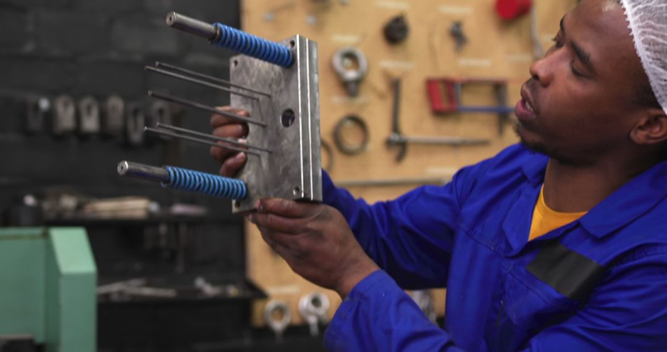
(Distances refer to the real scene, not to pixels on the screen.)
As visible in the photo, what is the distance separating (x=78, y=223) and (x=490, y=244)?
1.77m

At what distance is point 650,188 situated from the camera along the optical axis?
1021mm

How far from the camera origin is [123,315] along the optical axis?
265 cm

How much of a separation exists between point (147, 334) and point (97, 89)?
94cm

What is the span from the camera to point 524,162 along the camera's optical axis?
124cm

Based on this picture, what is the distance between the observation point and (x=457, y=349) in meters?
0.97

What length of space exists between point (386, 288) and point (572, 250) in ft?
0.88

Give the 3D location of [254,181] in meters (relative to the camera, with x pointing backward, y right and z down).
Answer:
(-1.03, -0.11, 0.01)

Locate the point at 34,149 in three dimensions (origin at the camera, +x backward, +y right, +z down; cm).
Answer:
(-264, -109, -10)

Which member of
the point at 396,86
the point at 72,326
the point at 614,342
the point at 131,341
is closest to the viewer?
the point at 614,342

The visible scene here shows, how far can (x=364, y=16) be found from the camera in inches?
124

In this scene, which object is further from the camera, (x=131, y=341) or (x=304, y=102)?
(x=131, y=341)

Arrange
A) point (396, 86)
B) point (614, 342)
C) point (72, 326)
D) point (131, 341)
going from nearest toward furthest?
point (614, 342)
point (72, 326)
point (131, 341)
point (396, 86)

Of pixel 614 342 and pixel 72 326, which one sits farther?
pixel 72 326

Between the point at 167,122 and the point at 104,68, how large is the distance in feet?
1.07

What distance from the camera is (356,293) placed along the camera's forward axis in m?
1.02

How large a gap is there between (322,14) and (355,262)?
86.7 inches

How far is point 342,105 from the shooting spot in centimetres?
307

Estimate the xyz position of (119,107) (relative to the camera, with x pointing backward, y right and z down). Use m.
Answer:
(-2.67, -0.79, -0.25)

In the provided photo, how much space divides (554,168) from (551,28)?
8.38 ft

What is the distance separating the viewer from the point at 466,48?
10.9ft

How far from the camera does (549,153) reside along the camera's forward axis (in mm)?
1080

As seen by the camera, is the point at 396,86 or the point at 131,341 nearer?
the point at 131,341
